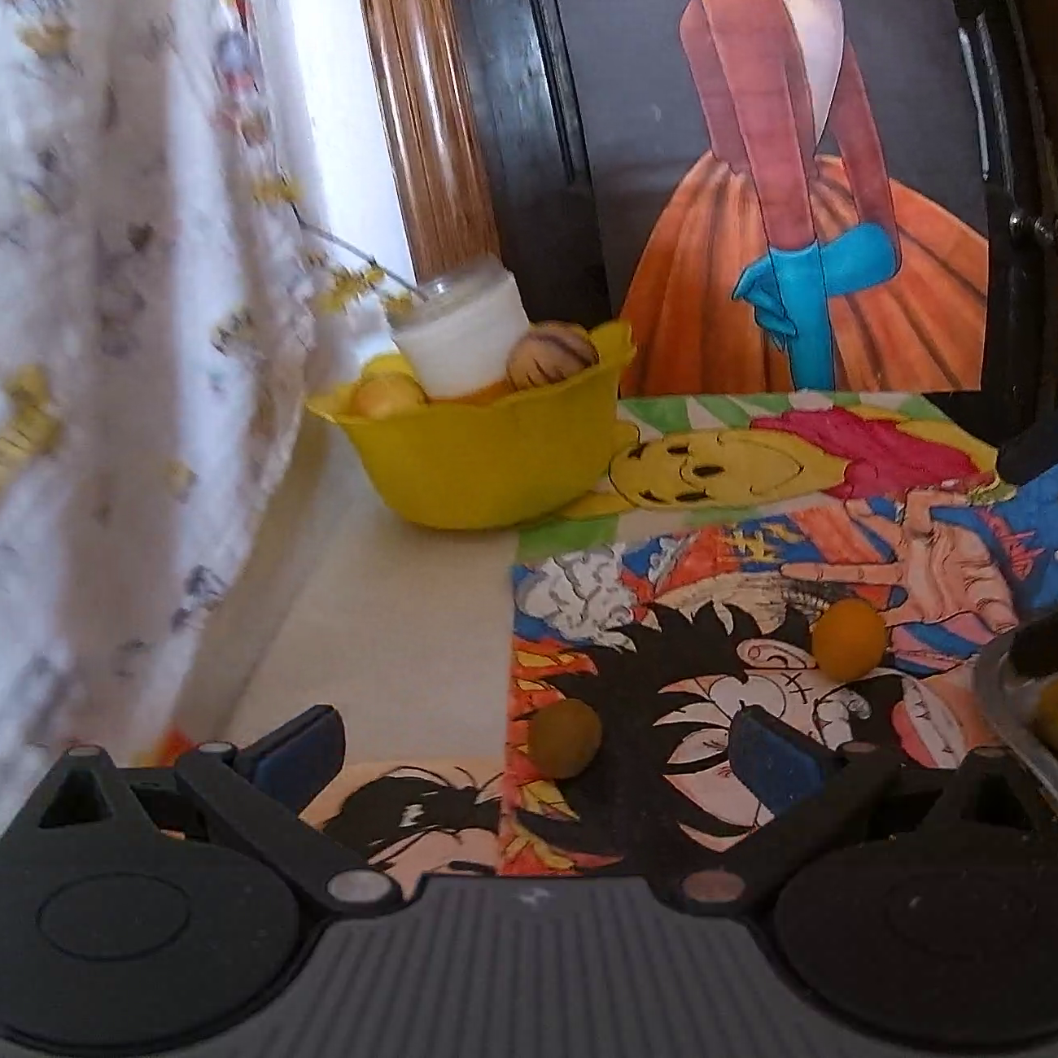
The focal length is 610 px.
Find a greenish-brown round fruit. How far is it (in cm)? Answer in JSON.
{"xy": [565, 739], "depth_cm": 21.0}
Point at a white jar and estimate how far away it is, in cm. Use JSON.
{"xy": [463, 330], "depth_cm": 32.1}
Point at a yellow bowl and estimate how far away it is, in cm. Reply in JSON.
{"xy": [483, 456], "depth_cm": 33.0}
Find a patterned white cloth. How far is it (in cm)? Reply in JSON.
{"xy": [44, 367], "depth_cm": 12.9}
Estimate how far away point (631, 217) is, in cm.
62.8
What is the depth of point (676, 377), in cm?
73.7
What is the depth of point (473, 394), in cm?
33.9
